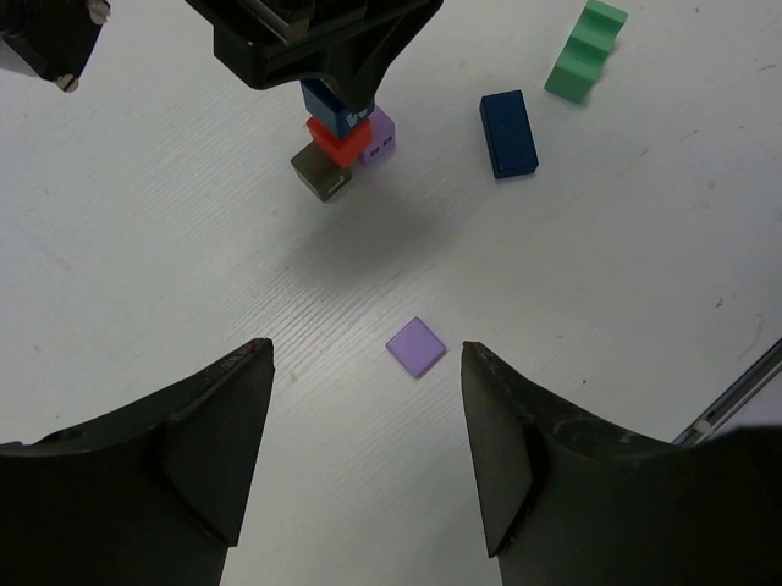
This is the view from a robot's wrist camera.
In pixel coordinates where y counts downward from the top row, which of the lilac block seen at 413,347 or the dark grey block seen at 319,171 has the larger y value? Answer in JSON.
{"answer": "the lilac block"}
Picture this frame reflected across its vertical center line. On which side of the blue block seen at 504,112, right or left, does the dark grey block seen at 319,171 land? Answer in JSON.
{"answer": "right"}
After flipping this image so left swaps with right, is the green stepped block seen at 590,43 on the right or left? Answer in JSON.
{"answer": "left"}
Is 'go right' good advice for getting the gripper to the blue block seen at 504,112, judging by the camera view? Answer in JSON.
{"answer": "yes"}
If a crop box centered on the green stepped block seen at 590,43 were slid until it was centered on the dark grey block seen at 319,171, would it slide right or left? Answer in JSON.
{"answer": "left"}
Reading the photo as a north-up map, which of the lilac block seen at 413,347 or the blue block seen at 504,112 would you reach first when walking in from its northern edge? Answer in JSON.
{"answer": "the blue block"}
